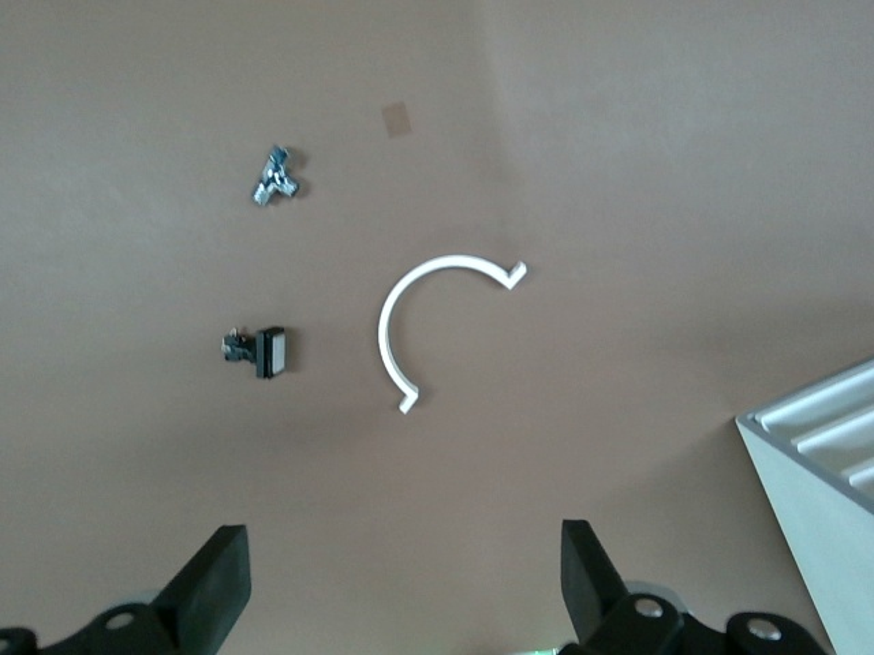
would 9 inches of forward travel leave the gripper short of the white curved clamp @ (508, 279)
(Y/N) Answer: Y.
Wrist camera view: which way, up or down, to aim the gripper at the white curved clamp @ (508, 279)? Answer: up
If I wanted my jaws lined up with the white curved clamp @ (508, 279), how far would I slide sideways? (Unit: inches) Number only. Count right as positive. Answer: 3.0
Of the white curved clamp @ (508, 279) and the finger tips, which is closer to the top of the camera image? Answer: The white curved clamp @ (508, 279).
